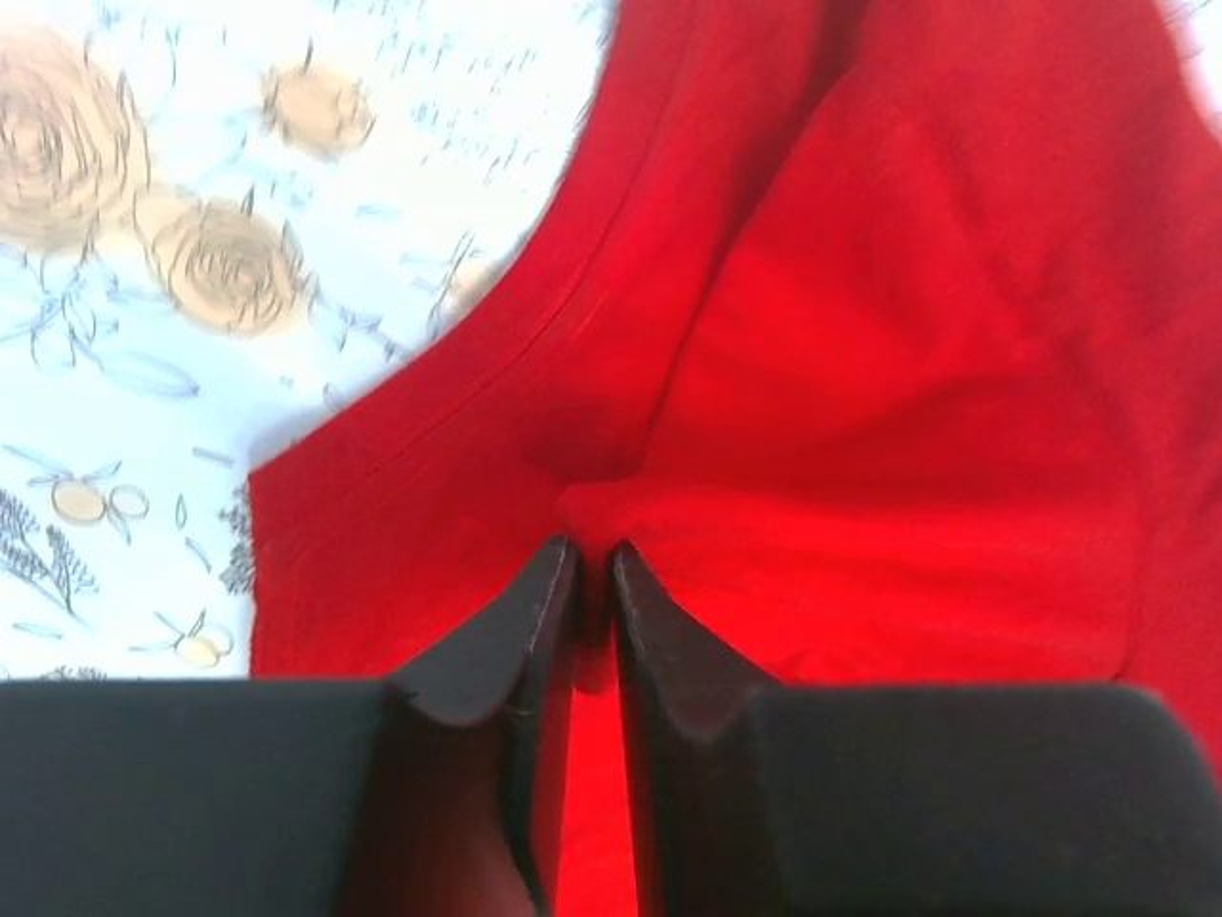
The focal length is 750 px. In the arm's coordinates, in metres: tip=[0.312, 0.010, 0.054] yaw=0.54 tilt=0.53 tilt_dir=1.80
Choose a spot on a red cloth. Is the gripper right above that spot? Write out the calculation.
Red cloth: pixel (850, 333)
Where the gripper would land: (562, 479)
Error right in the picture ≈ 0.067 m
Error up in the picture ≈ 0.036 m
Picture right, in the arm's axes = (cos(yaw), sin(yaw)) = (cos(0.54), sin(0.54)) = (0.858, 0.514)
Picture up, in the arm's axes = (-sin(yaw), cos(yaw)) = (-0.514, 0.858)
Move = error right · picture right + error up · picture up = 0.067 · (0.858, 0.514) + 0.036 · (-0.514, 0.858) = (0.039, 0.065) m
Goal = tip + move = (0.312, 0.010) + (0.039, 0.065) = (0.351, 0.075) m
Length of the move = √(0.039² + 0.065²) = 0.076 m
Lined up (within 0.02 m)? 0.076 ≥ 0.02, so no
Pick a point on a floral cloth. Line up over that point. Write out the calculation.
Floral cloth: pixel (260, 199)
Where the gripper would land: (562, 479)
Error right in the picture ≈ -0.062 m
Error up in the picture ≈ 0.065 m
Picture right, in the arm's axes = (cos(yaw), sin(yaw)) = (cos(0.54), sin(0.54)) = (0.858, 0.514)
Picture up, in the arm's axes = (-sin(yaw), cos(yaw)) = (-0.514, 0.858)
Move = error right · picture right + error up · picture up = -0.062 · (0.858, 0.514) + 0.065 · (-0.514, 0.858) = (-0.087, 0.024) m
Goal = tip + move = (0.312, 0.010) + (-0.087, 0.024) = (0.225, 0.034) m
Length of the move = √((-0.087)² + 0.024²) = 0.090 m
Already lined up (within 0.02 m)? 0.090 ≥ 0.02, so no
